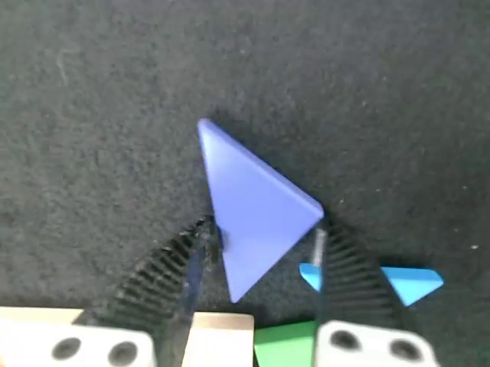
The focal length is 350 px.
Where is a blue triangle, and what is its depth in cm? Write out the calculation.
Position in the image: (252, 198)
Edge pixels: (213, 211), (305, 193)
Apparent size = √((305 - 213)² + (211 - 193)²) = 94 px
Physical size ≈ 3.1 cm
Distance = focal length · physical size / apparent size = 350 · 3.1 / 94 = 11.5 cm
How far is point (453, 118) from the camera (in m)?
0.103
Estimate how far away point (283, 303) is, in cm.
13.5
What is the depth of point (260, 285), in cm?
13.2
